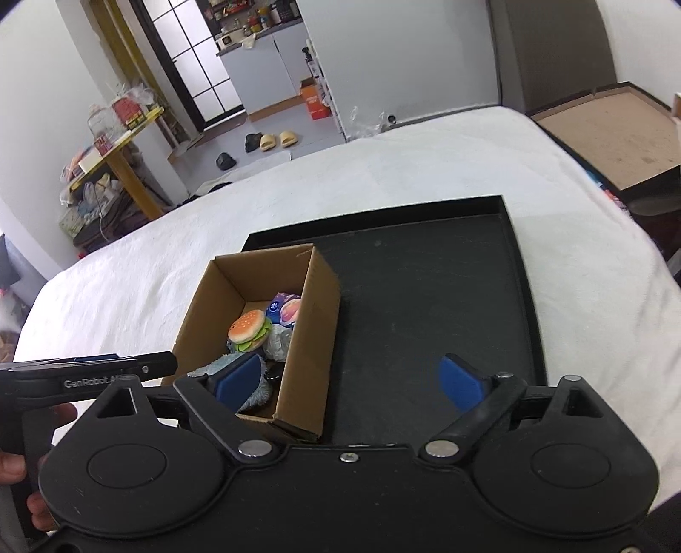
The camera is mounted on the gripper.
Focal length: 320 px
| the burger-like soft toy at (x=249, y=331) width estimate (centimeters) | 4.6 |
